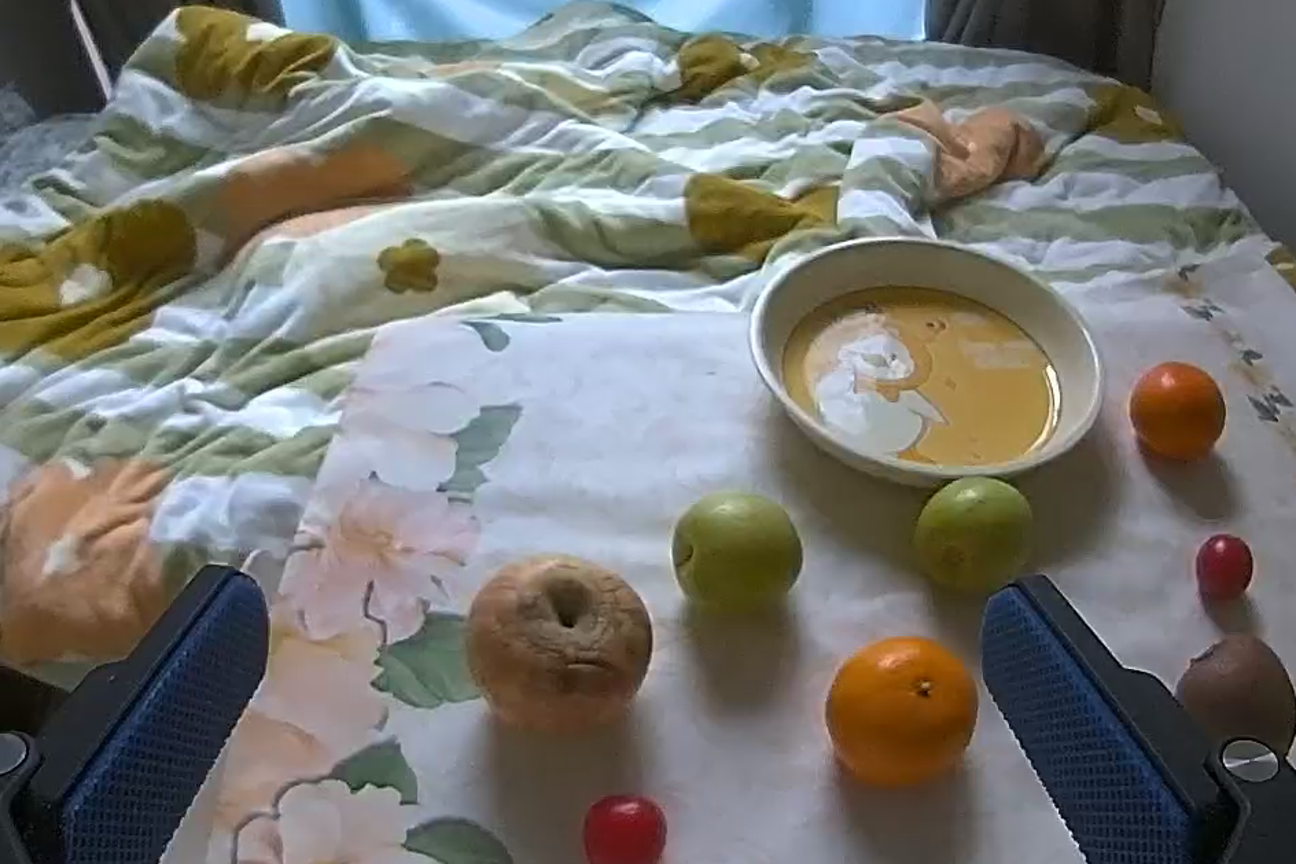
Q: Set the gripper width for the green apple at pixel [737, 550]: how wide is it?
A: The real width of the green apple at pixel [737, 550] is roughly 0.054 metres.
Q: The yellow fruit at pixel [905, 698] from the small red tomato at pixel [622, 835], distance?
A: Straight-line distance, the yellow fruit at pixel [905, 698] to the small red tomato at pixel [622, 835]: 0.110 metres.
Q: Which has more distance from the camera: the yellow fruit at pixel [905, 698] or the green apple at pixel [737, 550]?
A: In terms of distance to the camera, between the green apple at pixel [737, 550] and the yellow fruit at pixel [905, 698] the larger belongs to the green apple.
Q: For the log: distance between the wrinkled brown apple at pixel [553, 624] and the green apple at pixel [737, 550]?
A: The straight-line distance between the wrinkled brown apple at pixel [553, 624] and the green apple at pixel [737, 550] is 0.082 metres.
